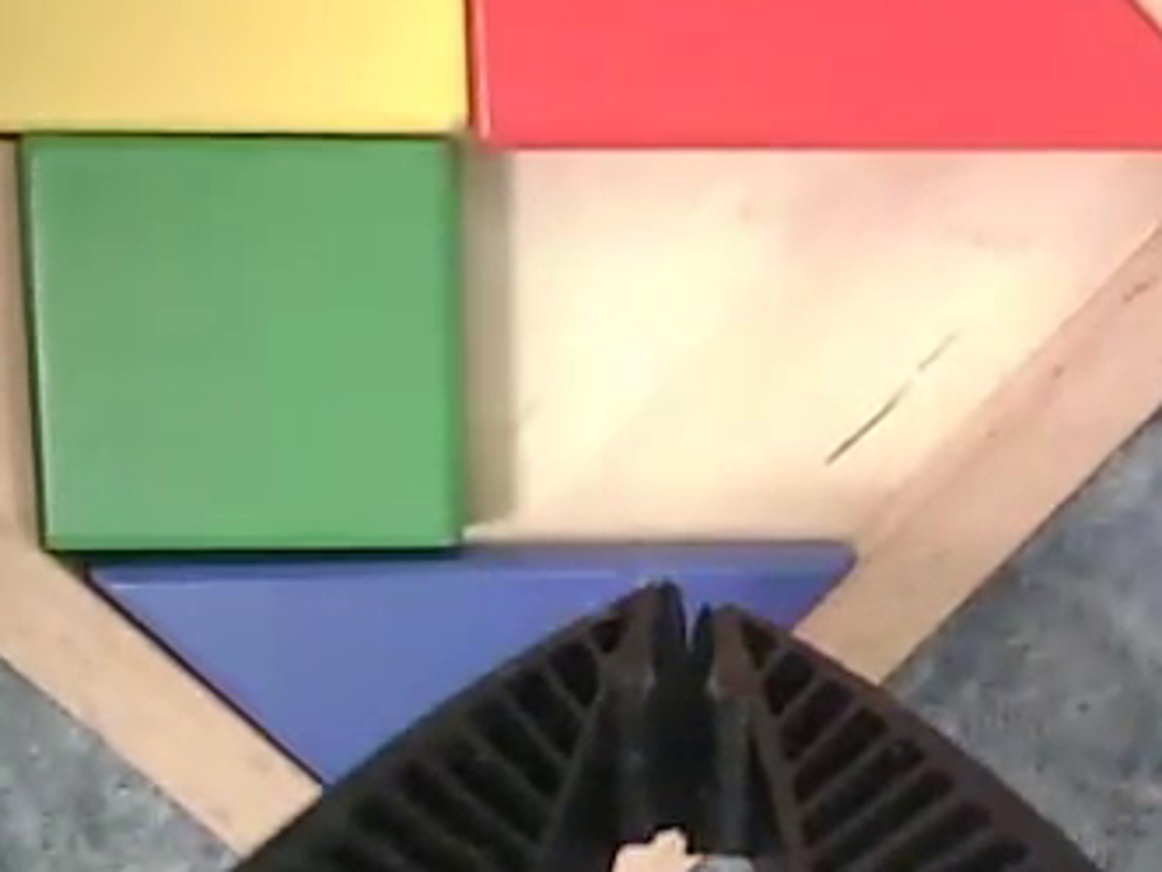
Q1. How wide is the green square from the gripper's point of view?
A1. 3.5 cm.

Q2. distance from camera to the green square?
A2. 13.7 cm.

